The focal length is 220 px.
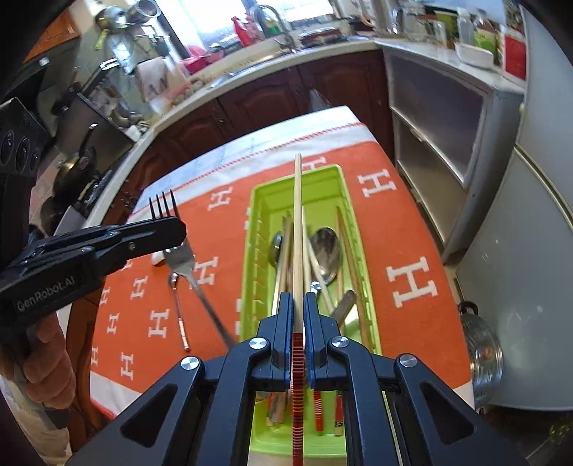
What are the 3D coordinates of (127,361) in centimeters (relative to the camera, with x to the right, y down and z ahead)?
(-29.0, 19.9, 25.4)

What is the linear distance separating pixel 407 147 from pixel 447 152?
0.353 metres

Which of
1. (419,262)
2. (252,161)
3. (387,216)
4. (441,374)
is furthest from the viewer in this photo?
(252,161)

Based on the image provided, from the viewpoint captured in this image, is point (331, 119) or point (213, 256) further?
point (331, 119)

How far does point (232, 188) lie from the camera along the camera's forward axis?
0.383 meters

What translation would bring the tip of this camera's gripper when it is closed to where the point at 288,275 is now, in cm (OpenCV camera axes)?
(-1.0, -0.5, 10.7)

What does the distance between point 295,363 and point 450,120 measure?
694 mm

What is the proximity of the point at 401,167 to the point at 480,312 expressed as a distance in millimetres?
780

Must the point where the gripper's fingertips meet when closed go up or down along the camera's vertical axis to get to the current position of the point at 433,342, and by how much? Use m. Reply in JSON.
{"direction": "down", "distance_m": 0.053}

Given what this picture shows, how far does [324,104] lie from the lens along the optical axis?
2.662ft

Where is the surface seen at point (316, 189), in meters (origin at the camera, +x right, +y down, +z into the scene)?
(0.027, -0.075, 0.285)

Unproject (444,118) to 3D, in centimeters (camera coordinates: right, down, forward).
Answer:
(44.1, -37.7, 45.7)

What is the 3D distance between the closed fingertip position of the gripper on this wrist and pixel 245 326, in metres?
0.084

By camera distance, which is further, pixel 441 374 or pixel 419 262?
pixel 419 262

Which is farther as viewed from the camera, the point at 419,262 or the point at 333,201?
the point at 333,201

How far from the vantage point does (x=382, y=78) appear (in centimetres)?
71.5

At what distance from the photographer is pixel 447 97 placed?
1.282 ft

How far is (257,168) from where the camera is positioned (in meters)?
0.393

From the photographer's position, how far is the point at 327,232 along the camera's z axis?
0.236 meters

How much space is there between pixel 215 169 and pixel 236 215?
7.47 inches

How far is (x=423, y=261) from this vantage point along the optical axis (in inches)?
8.12

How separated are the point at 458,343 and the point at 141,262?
52.4cm

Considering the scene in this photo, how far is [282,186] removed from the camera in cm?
28.3

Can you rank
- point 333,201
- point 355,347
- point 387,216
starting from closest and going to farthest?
point 355,347 < point 387,216 < point 333,201

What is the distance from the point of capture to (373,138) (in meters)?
0.346

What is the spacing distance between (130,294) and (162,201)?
25.0 cm

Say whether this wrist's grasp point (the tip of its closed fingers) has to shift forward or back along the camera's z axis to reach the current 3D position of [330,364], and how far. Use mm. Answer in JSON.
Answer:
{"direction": "back", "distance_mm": 58}
